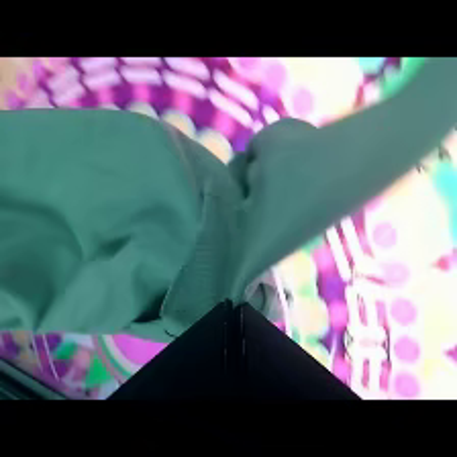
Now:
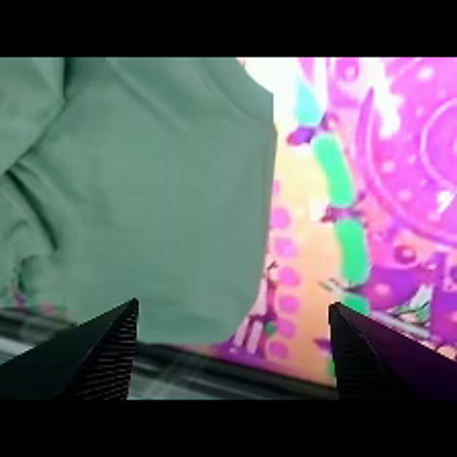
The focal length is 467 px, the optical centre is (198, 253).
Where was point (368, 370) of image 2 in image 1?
on the gripper
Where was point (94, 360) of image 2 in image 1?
on the gripper
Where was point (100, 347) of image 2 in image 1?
on the gripper
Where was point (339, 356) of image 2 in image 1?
on the gripper
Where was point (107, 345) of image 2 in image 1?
on the gripper
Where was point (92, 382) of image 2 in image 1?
on the gripper
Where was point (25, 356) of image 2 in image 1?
on the gripper
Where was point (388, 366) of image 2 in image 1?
on the gripper
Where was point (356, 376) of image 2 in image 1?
on the gripper
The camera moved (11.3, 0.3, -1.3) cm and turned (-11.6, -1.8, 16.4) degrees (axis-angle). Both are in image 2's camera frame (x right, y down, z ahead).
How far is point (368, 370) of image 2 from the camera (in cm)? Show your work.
Same point in image 1: it moves with the camera, so can't triangulate
Depth ≈ 13.3 cm
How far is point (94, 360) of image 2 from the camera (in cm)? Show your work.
Same point in image 1: it moves with the camera, so can't triangulate
Depth ≈ 12.6 cm
